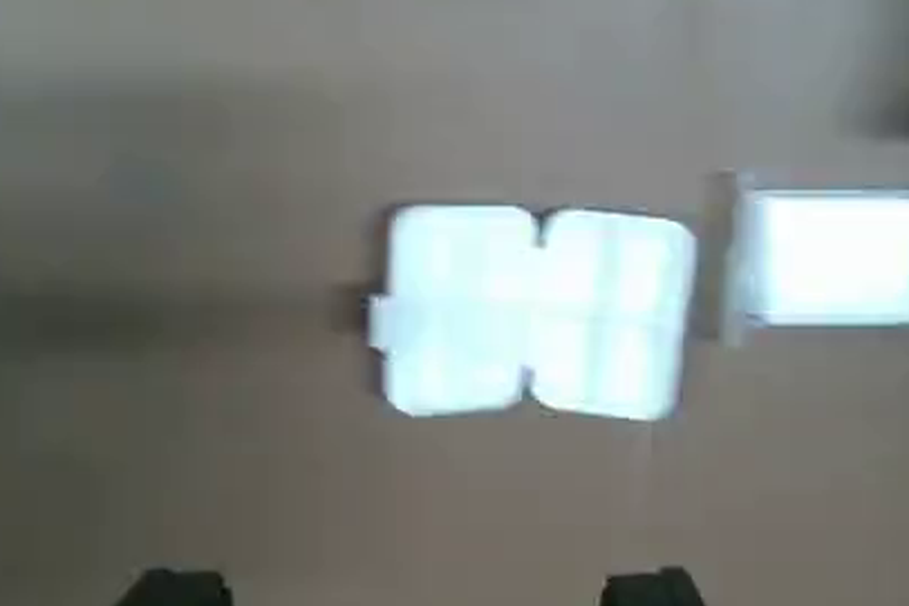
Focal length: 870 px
What is the length of the white packet at its widest or tallest, whichever is longer?

around 6.7 in

How wide is the white packet, so I know how far to open the claw?

around 4.3 in

What's the range from the camera to the small white box?

around 17.8 in

How far away from the viewer does the white packet sit?

around 18.1 in

